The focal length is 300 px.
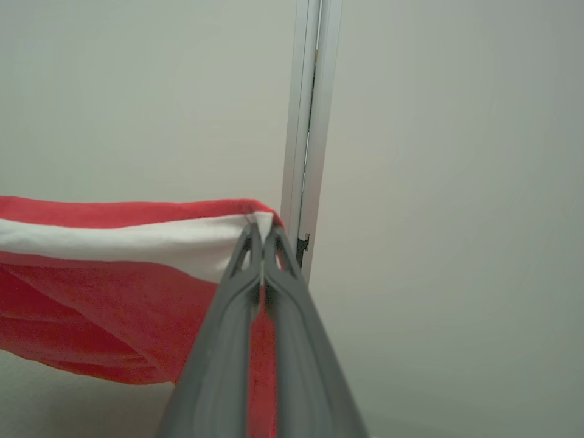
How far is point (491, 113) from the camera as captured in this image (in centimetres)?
48.5

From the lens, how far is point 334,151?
1.807 ft

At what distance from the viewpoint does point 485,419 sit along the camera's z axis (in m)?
0.599

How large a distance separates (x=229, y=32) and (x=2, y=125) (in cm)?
63.9

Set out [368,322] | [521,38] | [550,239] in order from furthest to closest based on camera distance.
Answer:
[368,322] → [550,239] → [521,38]

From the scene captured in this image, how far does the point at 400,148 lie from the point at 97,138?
2.078 feet

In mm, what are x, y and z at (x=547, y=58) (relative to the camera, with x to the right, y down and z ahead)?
(375, -236, 450)

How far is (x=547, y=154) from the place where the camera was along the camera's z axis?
482mm

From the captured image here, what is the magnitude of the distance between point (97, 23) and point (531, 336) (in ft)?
3.361

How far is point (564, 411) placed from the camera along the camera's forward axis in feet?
1.839

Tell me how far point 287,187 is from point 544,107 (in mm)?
419

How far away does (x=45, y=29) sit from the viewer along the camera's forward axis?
591mm

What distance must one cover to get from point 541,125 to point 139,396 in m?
0.673

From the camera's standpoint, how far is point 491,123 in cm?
48.8

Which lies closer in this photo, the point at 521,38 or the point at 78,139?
the point at 521,38

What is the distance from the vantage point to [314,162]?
1.842 feet

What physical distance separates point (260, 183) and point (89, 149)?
0.413m

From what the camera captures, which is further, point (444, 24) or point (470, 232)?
point (470, 232)

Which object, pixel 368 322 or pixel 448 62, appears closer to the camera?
pixel 448 62

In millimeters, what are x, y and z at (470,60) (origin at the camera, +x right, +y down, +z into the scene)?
(274, -245, 473)

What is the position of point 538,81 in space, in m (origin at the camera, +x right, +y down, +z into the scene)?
(0.366, -0.205, 0.461)

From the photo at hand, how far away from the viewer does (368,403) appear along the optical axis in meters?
0.646

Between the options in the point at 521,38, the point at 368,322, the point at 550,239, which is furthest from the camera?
the point at 368,322
